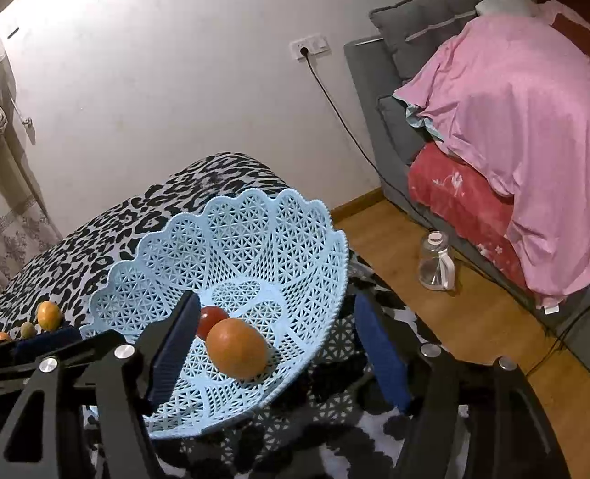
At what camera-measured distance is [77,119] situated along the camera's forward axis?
920 millimetres

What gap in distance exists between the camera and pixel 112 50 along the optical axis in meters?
0.83

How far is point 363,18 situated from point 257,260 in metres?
1.45

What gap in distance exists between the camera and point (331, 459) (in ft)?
0.36

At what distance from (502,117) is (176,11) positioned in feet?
4.31

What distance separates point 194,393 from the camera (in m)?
0.16

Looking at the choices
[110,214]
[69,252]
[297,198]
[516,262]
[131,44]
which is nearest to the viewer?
[297,198]

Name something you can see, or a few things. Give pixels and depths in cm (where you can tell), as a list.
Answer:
- pale blue lattice basket (150, 253): 25.2 cm
- clear jug (437, 263)
- red fruit (212, 318)
- wooden floor (485, 336): 74.9 cm
- pink sheet (526, 142)

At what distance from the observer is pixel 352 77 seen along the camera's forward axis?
47.51 inches

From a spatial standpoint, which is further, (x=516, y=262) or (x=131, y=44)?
(x=131, y=44)

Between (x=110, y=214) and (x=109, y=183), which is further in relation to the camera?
(x=109, y=183)

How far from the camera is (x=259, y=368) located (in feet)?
0.52

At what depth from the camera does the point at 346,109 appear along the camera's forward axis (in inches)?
50.30

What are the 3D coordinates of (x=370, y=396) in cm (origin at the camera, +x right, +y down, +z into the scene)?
(4.3, 8.7, 13.5)

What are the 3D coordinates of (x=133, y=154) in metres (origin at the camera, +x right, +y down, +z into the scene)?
(-0.729, -0.382, 1.090)

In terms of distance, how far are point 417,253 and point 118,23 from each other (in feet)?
5.56

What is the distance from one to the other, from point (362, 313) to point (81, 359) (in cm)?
12.7

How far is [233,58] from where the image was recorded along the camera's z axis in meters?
1.03
